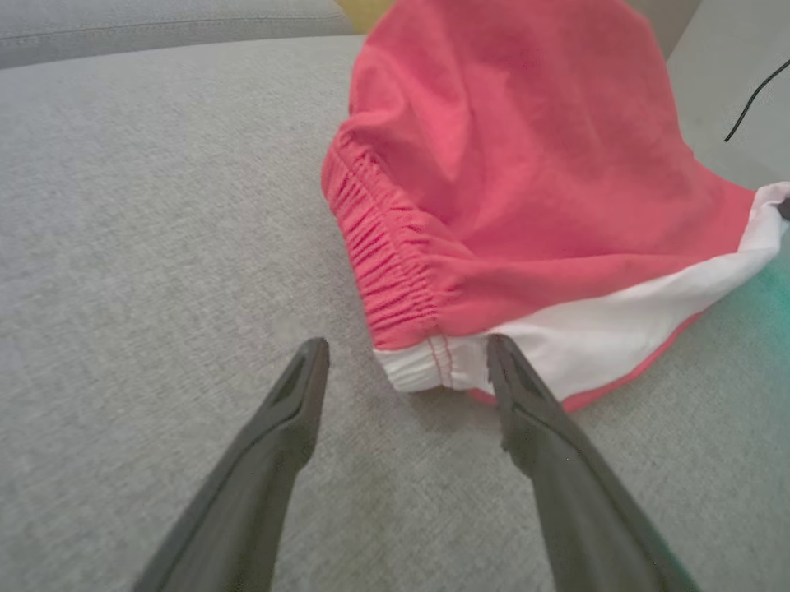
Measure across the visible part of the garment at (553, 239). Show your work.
Physical span ≈ 15.6 cm
Edges: (367, 39), (659, 353)
Span in pixels = √((659 − 367)² + (353 − 39)²) = 429 px
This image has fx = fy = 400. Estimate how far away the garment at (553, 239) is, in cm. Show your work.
Distance = focal length × physical span / span in pixels = 400 × 15.6 / 429 = 14.5 cm
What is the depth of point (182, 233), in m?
0.148
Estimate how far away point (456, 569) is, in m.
0.104
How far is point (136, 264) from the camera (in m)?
0.134
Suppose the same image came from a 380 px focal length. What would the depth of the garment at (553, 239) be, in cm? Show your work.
Distance = focal length × physical span / span in pixels = 380 × 15.6 / 429 = 13.8 cm
